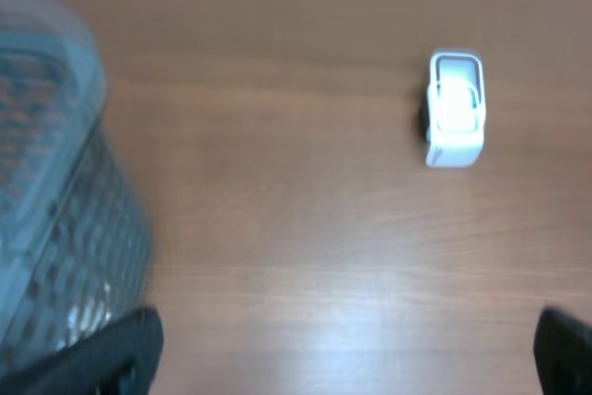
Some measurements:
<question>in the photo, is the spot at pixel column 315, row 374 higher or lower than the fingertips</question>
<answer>In the photo, the spot at pixel column 315, row 374 appears lower than the fingertips.</answer>
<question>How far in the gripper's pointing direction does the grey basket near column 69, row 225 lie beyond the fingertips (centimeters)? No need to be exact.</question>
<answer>15 centimeters in the pointing direction.</answer>
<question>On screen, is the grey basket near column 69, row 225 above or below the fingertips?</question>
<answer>In the image, the grey basket near column 69, row 225 is above the fingertips.</answer>
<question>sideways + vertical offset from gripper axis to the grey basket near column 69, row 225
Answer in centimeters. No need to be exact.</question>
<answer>The alignment correction needed for the grey basket near column 69, row 225 in the gripper's frame is 20 centimeters to the left and 6 centimeters down.</answer>
